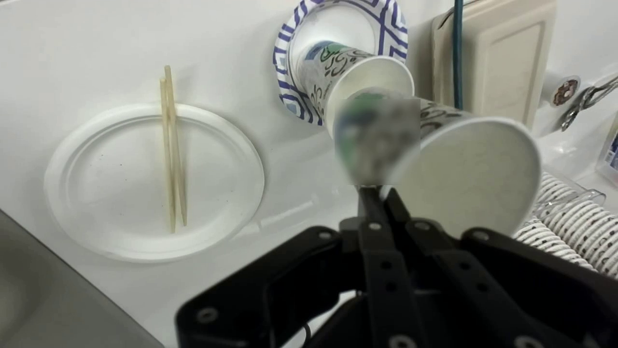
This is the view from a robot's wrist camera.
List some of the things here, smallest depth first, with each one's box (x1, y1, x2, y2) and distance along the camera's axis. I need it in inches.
blue patterned paper plate: [273, 0, 408, 126], 14.3 in
beige plastic container: [432, 0, 557, 129], 15.0 in
white oval plate: [44, 104, 264, 262], 15.4 in
wooden chopstick: [160, 79, 176, 233], 15.9 in
wooden chopstick: [165, 65, 187, 226], 16.0 in
clear plastic container: [532, 166, 606, 219], 24.2 in

